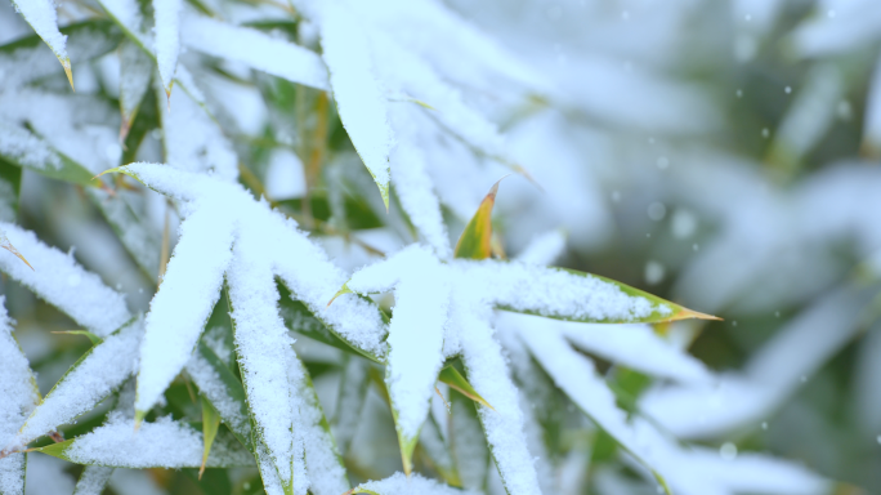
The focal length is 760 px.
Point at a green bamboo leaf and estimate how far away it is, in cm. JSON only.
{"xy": [656, 303], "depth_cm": 28.3}
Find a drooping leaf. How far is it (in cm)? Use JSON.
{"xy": [148, 446], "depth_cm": 29.4}
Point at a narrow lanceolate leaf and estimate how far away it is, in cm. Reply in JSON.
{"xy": [575, 294], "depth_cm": 29.5}
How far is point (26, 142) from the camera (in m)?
0.323
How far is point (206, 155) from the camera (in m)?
0.336
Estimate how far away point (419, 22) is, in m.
0.378
